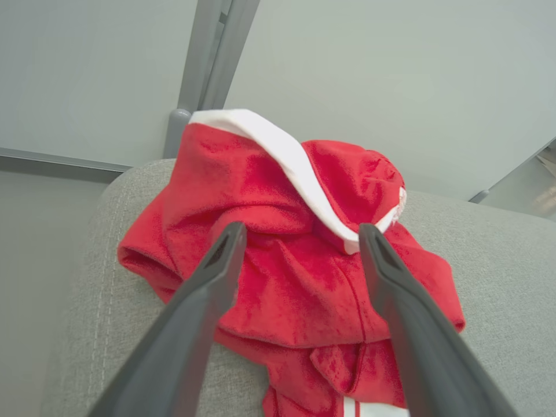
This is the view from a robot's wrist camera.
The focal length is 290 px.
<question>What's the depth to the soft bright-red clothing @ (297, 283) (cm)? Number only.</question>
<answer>13.8</answer>
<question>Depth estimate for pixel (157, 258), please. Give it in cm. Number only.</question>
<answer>14.4</answer>
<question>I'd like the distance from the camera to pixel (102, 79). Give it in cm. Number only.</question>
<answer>45.7</answer>
